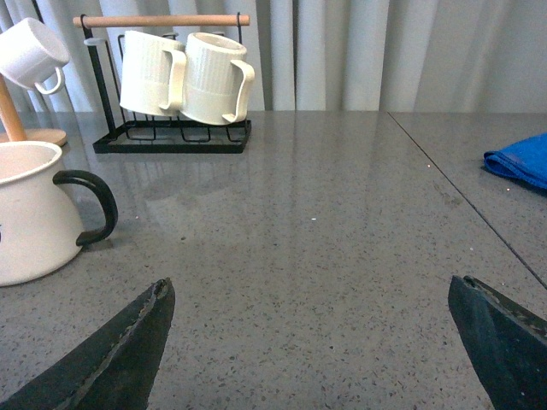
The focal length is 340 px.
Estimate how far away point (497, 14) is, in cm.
62.7
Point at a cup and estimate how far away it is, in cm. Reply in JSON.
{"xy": [34, 218], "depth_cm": 24.2}
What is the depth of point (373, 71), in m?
0.667
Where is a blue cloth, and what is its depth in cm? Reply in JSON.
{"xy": [517, 157], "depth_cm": 40.4}
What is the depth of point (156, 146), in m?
0.506
